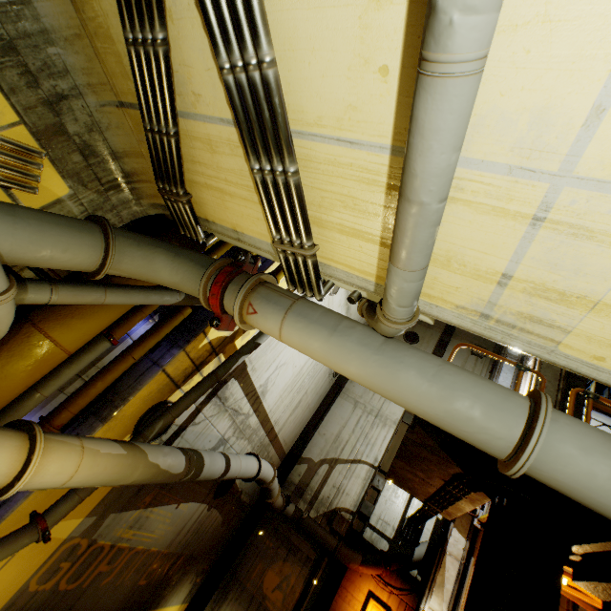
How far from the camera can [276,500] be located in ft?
31.0

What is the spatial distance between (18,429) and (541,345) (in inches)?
168

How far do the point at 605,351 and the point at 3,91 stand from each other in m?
4.77

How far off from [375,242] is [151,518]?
765 centimetres

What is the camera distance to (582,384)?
25.1ft

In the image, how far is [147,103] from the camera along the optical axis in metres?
2.47

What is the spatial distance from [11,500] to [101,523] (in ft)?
6.12

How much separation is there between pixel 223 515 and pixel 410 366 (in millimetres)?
10254

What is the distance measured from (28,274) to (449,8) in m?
3.99

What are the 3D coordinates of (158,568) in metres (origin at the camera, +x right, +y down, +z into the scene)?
(-3.66, 6.56, 7.62)

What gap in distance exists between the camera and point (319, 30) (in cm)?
153

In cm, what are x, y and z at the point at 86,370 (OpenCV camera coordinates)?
(-325, 97, 453)

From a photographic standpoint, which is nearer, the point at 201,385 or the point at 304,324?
the point at 304,324

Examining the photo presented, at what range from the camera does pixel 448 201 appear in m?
1.74

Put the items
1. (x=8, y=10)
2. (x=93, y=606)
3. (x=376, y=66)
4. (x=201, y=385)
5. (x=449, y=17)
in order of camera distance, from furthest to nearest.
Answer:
(x=93, y=606), (x=201, y=385), (x=8, y=10), (x=376, y=66), (x=449, y=17)

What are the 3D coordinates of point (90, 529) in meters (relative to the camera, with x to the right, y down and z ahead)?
(-3.66, 3.80, 5.19)

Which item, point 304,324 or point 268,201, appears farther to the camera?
point 304,324

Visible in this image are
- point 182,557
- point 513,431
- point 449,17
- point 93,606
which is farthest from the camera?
point 182,557

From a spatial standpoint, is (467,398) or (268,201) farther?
(268,201)

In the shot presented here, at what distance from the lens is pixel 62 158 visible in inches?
118

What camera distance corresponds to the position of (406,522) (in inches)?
435

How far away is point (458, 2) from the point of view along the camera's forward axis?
100 centimetres

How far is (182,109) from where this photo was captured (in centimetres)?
245
